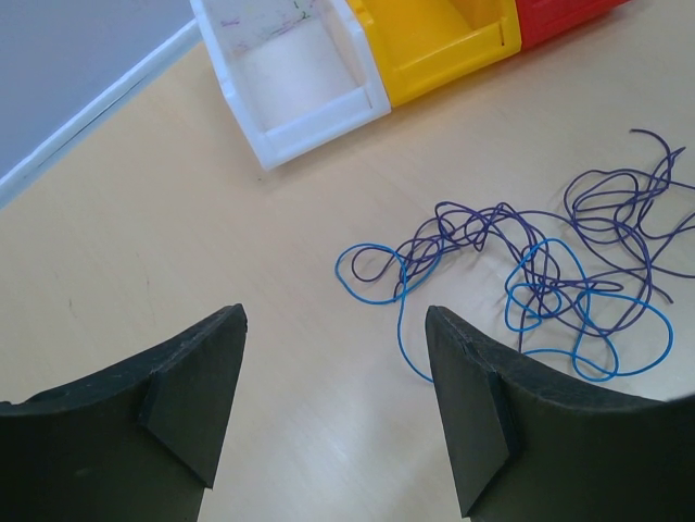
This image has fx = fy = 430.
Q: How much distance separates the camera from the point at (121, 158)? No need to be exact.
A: The depth is 17 inches.
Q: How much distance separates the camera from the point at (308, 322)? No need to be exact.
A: The depth is 13 inches.
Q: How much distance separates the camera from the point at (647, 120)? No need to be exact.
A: The depth is 13 inches.
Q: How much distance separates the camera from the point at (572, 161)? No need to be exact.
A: The depth is 13 inches.
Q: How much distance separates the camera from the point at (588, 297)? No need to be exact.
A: The depth is 12 inches.
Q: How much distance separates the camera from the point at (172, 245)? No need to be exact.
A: The depth is 15 inches.
